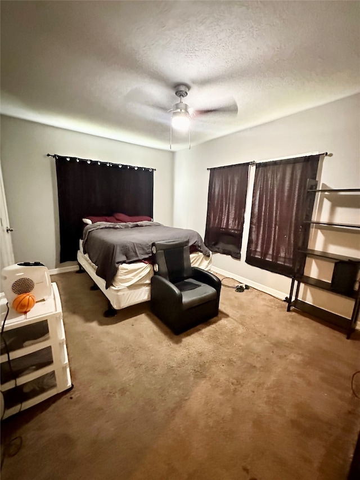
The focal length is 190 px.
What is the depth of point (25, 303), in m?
1.24
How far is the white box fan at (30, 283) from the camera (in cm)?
129.5
